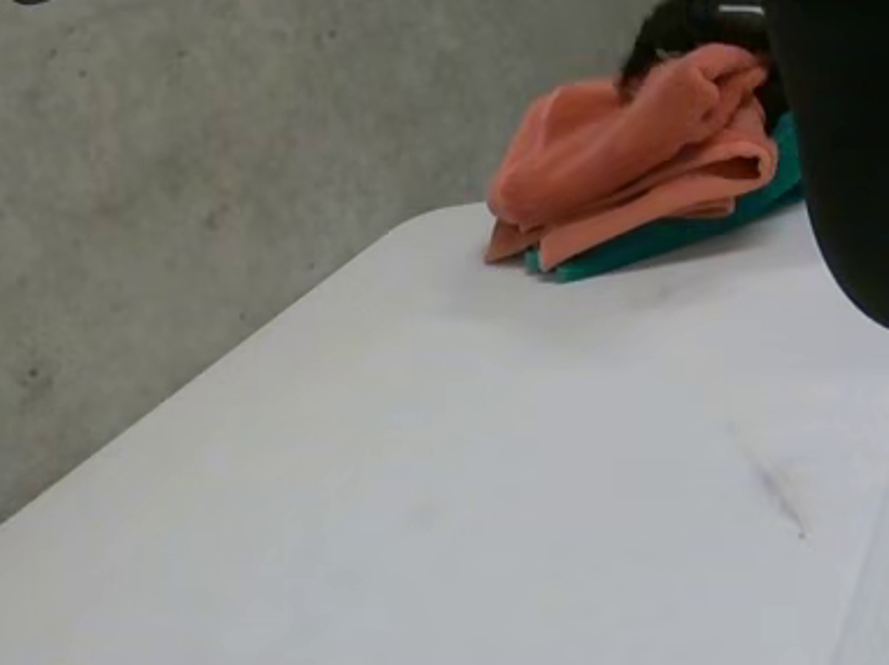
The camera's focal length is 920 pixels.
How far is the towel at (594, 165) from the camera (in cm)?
64.1
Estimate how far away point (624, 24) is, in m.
1.408
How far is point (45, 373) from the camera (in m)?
0.669
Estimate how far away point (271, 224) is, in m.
0.844
